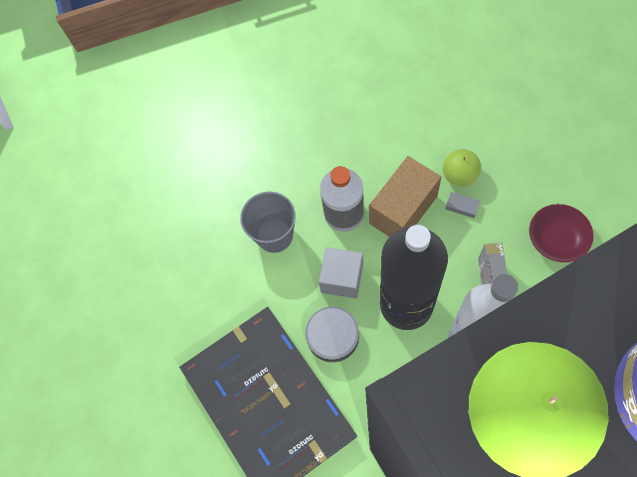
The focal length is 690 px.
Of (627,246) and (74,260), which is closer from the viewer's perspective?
(627,246)

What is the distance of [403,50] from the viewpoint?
1307 millimetres

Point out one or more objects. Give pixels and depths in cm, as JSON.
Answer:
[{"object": "book", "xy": [267, 400], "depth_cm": 106.4}, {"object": "cube", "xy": [340, 272], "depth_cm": 109.5}, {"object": "bottle", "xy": [342, 199], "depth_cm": 108.0}]

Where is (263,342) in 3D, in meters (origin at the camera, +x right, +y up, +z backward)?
(-0.087, -0.165, -1.097)

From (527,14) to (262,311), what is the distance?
761 millimetres

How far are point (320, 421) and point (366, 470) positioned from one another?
0.10 meters

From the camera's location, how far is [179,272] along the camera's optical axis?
1.18 m

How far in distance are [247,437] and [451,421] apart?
2.095 ft

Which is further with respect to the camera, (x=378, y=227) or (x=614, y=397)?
(x=378, y=227)

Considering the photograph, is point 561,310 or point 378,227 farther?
point 378,227

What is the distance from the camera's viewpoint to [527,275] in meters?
1.13

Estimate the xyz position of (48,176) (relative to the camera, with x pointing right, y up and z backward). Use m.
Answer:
(-0.492, 0.113, -1.267)

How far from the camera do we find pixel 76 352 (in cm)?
114.5

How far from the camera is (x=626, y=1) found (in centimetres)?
130.9

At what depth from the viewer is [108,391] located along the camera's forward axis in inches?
44.00

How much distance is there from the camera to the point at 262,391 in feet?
3.51

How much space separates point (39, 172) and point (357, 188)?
1.976 ft

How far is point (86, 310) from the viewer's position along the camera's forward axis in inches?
46.03
